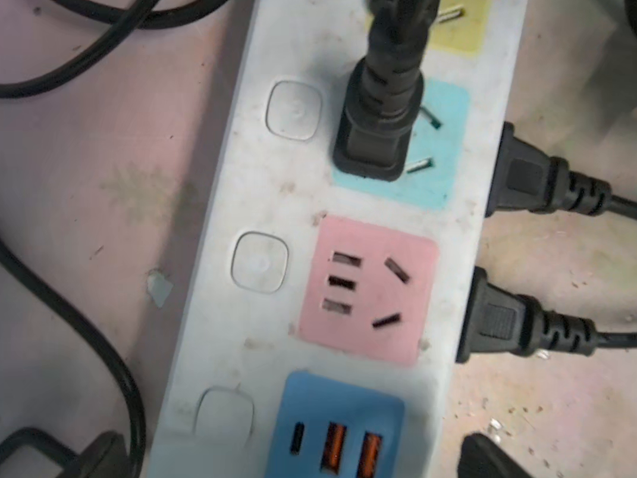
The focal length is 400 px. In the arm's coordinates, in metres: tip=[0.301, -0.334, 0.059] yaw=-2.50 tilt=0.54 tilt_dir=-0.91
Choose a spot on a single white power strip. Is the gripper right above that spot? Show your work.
Single white power strip: at (219, 339)
Spot straight below the gripper: (296, 415)
Error right in the image: about -0.020 m
Error up in the image: about 0.019 m
Image right, in the arm's axes = (cos(yaw), sin(yaw)) = (cos(-2.50), sin(-2.50)) = (-0.801, -0.598)
Image up, in the arm's axes = (-sin(yaw), cos(yaw)) = (0.598, -0.801)
Move = error right * image right + error up * image up = -0.020 * (-0.801, -0.598) + 0.019 * (0.598, -0.801) = (0.027, -0.003) m
New position = tip + move = (0.301, -0.334) + (0.027, -0.003) = (0.328, -0.337) m
Distance to move = sqrt(0.027^2 + (-0.003)^2) = 0.027 m
Lined up (within 0.02 m)? 0.027 >= 0.02, so no
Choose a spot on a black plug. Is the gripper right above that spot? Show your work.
Black plug: at (374, 128)
Spot straight below the gripper: (296, 415)
Error right in the image: about 0.019 m
Error up in the image: about 0.067 m
Image right, in the arm's axes = (cos(yaw), sin(yaw)) = (cos(-2.50), sin(-2.50)) = (-0.801, -0.598)
Image up, in the arm's axes = (-sin(yaw), cos(yaw)) = (0.598, -0.801)
Move = error right * image right + error up * image up = 0.019 * (-0.801, -0.598) + 0.067 * (0.598, -0.801) = (0.025, -0.065) m
New position = tip + move = (0.301, -0.334) + (0.025, -0.065) = (0.326, -0.399) m
Distance to move = sqrt(0.025^2 + (-0.065)^2) = 0.070 m
Lined up (within 0.02 m)? 0.070 >= 0.02, so no
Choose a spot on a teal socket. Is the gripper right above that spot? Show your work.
Teal socket: at (442, 172)
Spot straight below the gripper: (296, 415)
Error right in the image: about 0.041 m
Error up in the image: about 0.060 m
Image right, in the arm's axes = (cos(yaw), sin(yaw)) = (cos(-2.50), sin(-2.50)) = (-0.801, -0.598)
Image up, in the arm's axes = (-sin(yaw), cos(yaw)) = (0.598, -0.801)
Move = error right * image right + error up * image up = 0.041 * (-0.801, -0.598) + 0.060 * (0.598, -0.801) = (0.003, -0.073) m
New position = tip + move = (0.301, -0.334) + (0.003, -0.073) = (0.304, -0.407) m
Distance to move = sqrt(0.003^2 + (-0.073)^2) = 0.073 m
Lined up (within 0.02 m)? 0.073 >= 0.02, so no
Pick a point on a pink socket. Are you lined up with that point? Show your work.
Pink socket: at (368, 289)
Spot straight below the gripper: (296, 415)
Error right in the image: about 0.021 m
Error up in the image: about 0.031 m
Image right, in the arm's axes = (cos(yaw), sin(yaw)) = (cos(-2.50), sin(-2.50)) = (-0.801, -0.598)
Image up, in the arm's axes = (-sin(yaw), cos(yaw)) = (0.598, -0.801)
Move = error right * image right + error up * image up = 0.021 * (-0.801, -0.598) + 0.031 * (0.598, -0.801) = (0.002, -0.037) m
New position = tip + move = (0.301, -0.334) + (0.002, -0.037) = (0.303, -0.371) m
Distance to move = sqrt(0.002^2 + (-0.037)^2) = 0.037 m
Lined up (within 0.02 m)? 0.037 >= 0.02, so no
